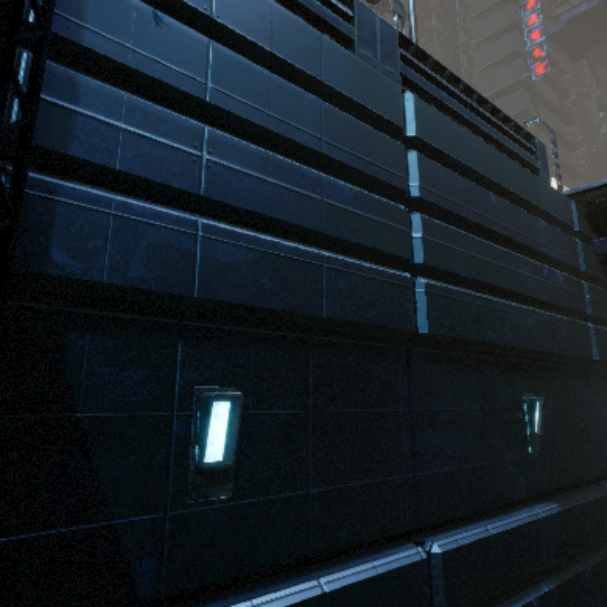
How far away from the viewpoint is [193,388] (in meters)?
4.34

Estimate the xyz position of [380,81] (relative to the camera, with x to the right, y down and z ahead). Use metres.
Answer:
(1.05, -3.01, 6.52)

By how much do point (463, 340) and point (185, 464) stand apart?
168 inches

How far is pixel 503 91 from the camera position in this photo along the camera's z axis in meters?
43.1

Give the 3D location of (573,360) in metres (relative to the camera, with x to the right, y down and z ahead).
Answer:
(5.20, 1.08, 9.56)

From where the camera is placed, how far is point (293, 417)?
5.01 meters

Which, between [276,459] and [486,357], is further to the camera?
[486,357]

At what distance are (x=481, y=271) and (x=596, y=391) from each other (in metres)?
5.04

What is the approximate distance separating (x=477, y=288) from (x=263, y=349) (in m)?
4.16

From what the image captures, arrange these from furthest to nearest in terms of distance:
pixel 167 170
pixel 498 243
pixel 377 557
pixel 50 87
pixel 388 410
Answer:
pixel 498 243, pixel 388 410, pixel 377 557, pixel 167 170, pixel 50 87

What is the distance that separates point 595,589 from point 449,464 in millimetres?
4251

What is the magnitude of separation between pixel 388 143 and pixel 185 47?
2952 mm

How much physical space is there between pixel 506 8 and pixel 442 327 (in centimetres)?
4873

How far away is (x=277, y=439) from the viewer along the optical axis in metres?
4.85

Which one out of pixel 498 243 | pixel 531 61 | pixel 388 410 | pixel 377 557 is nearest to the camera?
pixel 377 557

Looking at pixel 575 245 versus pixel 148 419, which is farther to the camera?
pixel 575 245

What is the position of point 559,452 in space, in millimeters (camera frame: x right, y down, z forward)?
(4483, 2577, 8814)

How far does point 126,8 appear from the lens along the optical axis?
13.6 ft

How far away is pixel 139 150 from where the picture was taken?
13.3 ft

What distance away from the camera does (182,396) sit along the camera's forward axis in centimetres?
426

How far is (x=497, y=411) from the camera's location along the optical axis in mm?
7620

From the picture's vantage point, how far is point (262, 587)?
458 centimetres

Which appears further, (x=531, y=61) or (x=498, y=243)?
(x=531, y=61)
